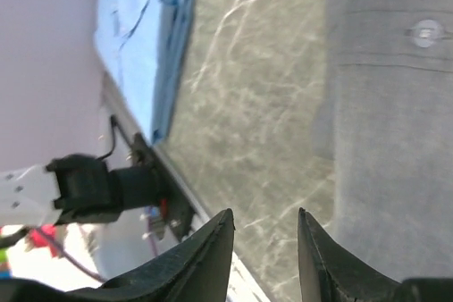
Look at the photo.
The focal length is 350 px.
The left-right offset of the light blue shirt near (146, 4) with respect to the end effector is 0.158 m left.
Ignoring sideways offset, the light blue shirt near (146, 4) is ahead of the fingertips along the gripper's axis by 0.349 m.
